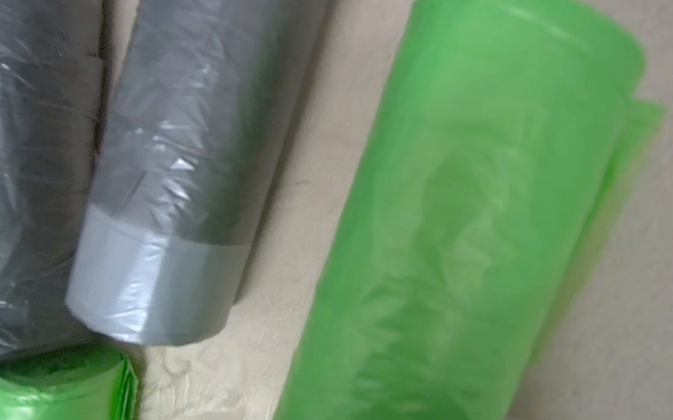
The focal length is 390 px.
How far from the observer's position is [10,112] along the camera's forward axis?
134 millimetres

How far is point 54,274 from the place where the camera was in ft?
0.459

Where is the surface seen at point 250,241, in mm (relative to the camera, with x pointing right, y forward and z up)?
(-26, 122, -9)

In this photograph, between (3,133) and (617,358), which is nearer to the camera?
(617,358)

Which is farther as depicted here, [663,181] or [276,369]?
[276,369]

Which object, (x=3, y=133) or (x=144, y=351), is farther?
(x=144, y=351)

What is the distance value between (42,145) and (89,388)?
0.254 ft

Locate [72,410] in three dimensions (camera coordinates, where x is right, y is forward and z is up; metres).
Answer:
(-0.087, 0.132, -0.062)

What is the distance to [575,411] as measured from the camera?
97 millimetres

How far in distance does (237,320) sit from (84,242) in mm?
54

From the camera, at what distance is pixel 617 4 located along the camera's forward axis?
10.1 centimetres

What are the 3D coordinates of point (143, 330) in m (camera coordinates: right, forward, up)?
(-0.050, 0.104, -0.030)

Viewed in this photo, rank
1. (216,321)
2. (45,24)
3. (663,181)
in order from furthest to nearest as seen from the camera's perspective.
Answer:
(45,24), (216,321), (663,181)

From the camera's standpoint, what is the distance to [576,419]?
0.096m

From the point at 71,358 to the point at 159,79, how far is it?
0.335 ft

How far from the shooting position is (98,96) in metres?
0.161

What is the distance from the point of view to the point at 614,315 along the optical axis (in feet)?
0.312

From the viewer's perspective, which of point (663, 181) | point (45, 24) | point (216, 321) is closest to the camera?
point (663, 181)

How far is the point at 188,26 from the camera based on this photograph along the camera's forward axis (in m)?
0.100

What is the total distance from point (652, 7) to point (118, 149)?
13.8 centimetres

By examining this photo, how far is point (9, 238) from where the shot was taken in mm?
132

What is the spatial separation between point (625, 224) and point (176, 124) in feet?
0.375

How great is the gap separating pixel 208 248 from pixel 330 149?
4.9cm
